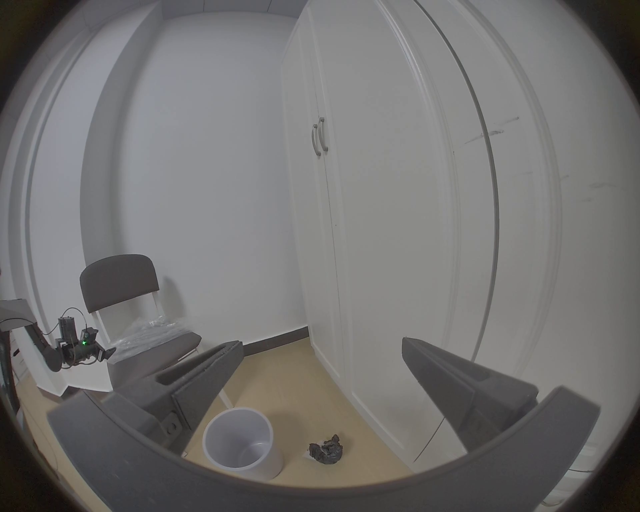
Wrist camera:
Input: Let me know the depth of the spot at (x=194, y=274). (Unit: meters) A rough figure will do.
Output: That's 0.84 m.
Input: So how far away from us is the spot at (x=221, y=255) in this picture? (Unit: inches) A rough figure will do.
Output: Looks like 35 in.
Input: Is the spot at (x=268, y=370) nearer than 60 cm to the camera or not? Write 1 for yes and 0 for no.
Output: 0
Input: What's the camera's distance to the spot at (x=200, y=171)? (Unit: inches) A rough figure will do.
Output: The spot at (x=200, y=171) sits about 31 in away.
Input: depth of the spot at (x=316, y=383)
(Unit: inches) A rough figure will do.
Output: Somewhere near 31 in.
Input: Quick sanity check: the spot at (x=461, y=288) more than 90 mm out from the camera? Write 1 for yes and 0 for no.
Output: 1
